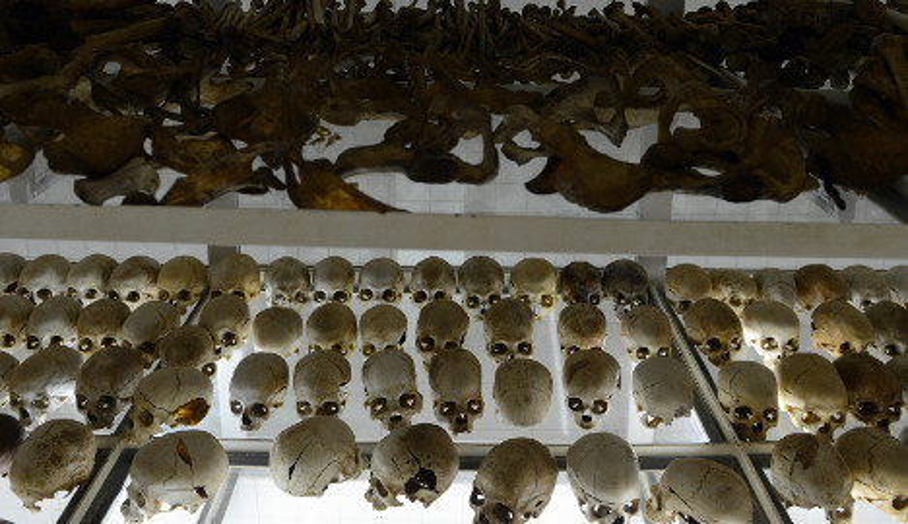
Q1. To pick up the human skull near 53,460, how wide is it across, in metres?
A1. The human skull near 53,460: about 0.115 m.

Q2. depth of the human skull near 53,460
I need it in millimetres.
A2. 1738 mm.

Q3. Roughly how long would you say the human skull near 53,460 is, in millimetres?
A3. About 165 mm.

